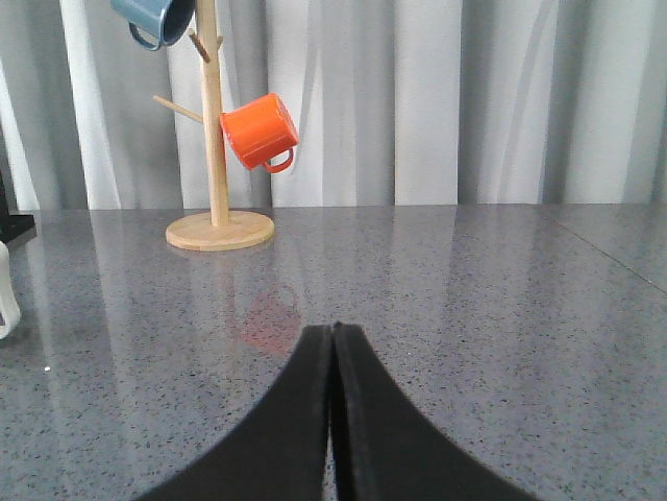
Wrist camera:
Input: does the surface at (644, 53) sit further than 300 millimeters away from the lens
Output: yes
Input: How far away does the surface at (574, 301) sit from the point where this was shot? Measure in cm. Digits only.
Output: 45.7
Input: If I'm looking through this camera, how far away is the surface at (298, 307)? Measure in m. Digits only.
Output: 0.450
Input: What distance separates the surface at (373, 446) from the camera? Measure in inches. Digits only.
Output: 2.6
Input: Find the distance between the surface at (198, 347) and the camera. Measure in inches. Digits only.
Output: 15.2
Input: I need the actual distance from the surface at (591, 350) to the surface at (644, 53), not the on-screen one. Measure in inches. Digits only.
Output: 19.5
